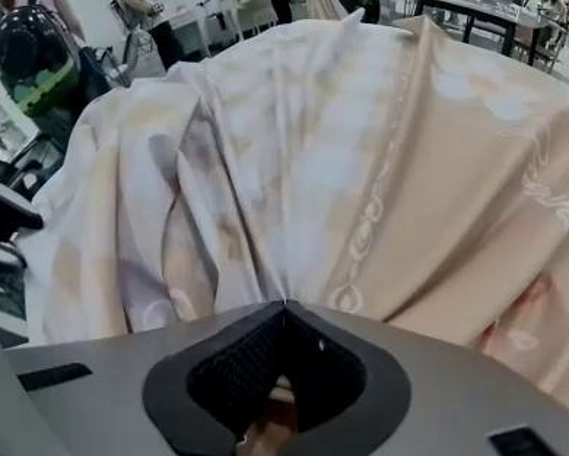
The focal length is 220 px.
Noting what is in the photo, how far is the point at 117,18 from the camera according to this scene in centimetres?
161.2

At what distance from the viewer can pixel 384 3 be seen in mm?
1565

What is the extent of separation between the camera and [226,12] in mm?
2183

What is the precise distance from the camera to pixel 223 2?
6.815ft

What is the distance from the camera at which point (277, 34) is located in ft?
1.182

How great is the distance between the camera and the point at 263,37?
36.5cm

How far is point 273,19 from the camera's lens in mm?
2613

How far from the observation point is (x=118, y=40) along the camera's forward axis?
182.7 centimetres

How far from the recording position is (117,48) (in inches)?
74.73
